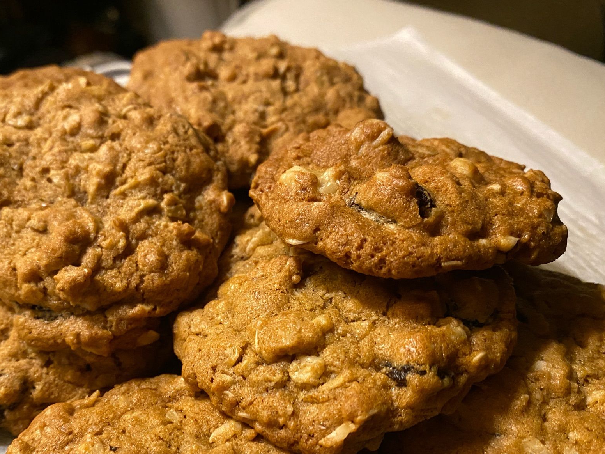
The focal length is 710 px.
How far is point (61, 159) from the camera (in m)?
0.174
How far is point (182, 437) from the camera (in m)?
0.155
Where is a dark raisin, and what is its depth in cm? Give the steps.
Position in the image: (367, 211)
Edge pixels: (347, 199), (394, 222)
Apparent size = √((394 - 347)² + (222 - 199)²) = 52 px
Real size ≈ 1.1 cm
Depth = focal length × real size / apparent size = 710 × 1.1 / 52 = 15.0 cm
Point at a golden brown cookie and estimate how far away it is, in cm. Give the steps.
Position in the image: (339, 346)
Edge pixels: (175, 348), (512, 344)
Apparent size = √((512 - 175)² + (348 - 344)²) = 337 px
Real size ≈ 7.2 cm
Depth = focal length × real size / apparent size = 710 × 7.2 / 337 = 15.2 cm
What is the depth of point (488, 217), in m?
0.149
